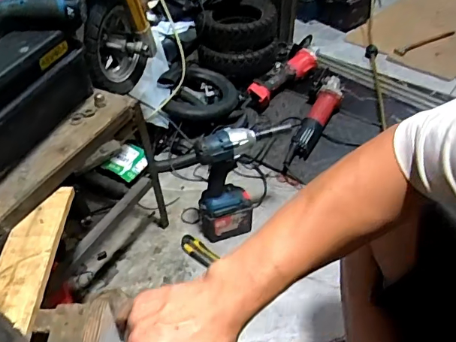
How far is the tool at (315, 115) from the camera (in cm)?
124.4
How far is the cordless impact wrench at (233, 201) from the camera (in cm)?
99.7
